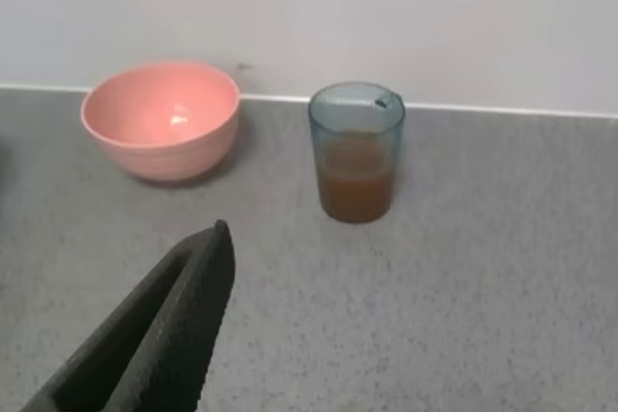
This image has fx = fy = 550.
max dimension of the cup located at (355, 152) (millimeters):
131
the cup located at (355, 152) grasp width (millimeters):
75
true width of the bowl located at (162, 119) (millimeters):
146
